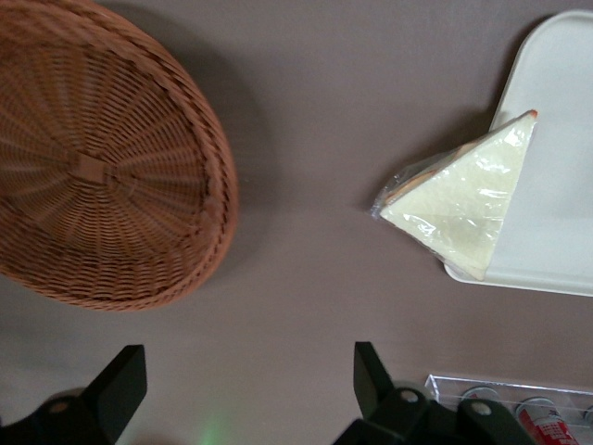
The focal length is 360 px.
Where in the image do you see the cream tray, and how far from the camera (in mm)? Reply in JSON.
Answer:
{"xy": [556, 110], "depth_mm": 325}

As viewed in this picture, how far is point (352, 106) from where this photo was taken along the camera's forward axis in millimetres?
329

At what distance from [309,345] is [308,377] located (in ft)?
0.21

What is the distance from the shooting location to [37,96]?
319 mm

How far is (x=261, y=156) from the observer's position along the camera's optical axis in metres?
0.35

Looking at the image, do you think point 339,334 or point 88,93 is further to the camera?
point 339,334

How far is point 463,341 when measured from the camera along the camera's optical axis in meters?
0.47

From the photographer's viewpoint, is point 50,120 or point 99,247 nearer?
point 50,120

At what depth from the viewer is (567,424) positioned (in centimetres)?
48.6

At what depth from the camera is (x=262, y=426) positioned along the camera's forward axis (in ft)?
1.85

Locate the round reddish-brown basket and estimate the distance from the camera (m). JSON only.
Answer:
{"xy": [92, 176], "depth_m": 0.353}

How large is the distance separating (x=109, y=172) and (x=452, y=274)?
380 mm

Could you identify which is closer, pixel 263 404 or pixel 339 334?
pixel 339 334

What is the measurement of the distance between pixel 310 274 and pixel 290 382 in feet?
0.63

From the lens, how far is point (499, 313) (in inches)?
17.39

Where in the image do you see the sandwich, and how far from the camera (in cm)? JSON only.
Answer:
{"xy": [461, 203], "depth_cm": 32.0}

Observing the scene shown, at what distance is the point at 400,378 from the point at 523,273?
0.22 m

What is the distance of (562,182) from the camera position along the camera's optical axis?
35.7cm

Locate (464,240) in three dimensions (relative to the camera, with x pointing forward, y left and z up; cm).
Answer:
(33.4, -15.5, -1.2)

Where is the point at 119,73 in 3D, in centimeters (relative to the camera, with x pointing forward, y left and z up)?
(30.6, 15.3, 13.1)
